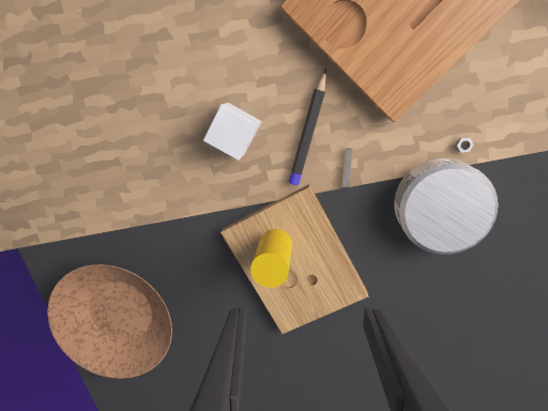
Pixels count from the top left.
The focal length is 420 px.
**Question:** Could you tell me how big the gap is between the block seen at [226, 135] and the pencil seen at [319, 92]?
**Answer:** 4.0 cm

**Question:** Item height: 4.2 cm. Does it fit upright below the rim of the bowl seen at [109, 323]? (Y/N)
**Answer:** N

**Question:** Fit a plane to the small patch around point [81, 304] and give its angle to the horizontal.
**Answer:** 38°

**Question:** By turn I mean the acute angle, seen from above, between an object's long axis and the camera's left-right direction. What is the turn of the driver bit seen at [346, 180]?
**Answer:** 87°

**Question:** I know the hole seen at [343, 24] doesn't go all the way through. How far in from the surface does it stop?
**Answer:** 0.5 cm

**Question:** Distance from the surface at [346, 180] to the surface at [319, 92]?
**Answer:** 8.6 cm

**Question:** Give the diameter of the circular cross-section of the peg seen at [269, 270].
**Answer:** 3.3 cm

